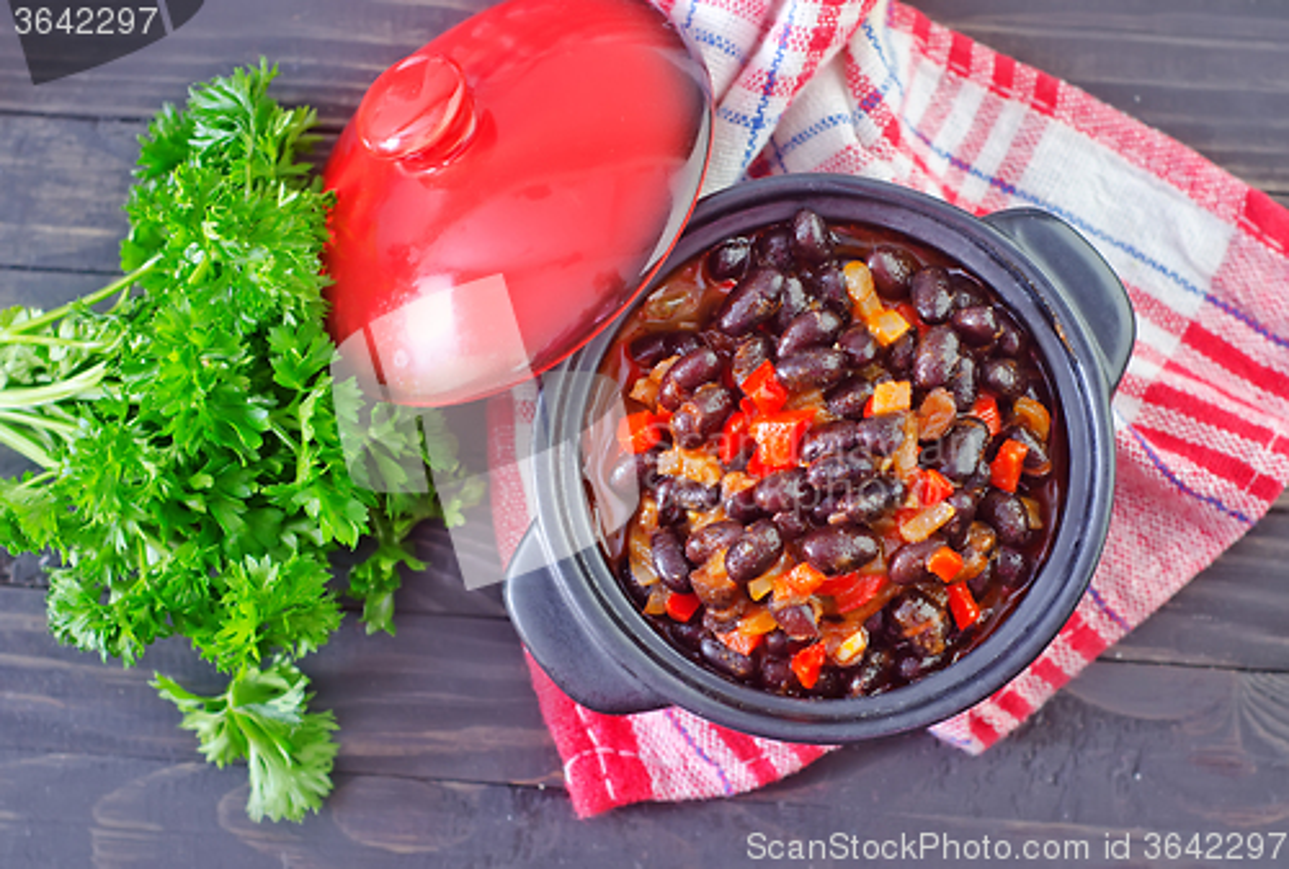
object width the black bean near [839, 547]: 0.9 centimeters
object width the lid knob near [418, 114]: 2.4 centimeters
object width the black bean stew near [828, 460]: 10.3 centimeters
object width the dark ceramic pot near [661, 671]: 14.8 centimeters
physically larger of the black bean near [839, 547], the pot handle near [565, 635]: the pot handle
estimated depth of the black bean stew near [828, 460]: 28.2 centimeters
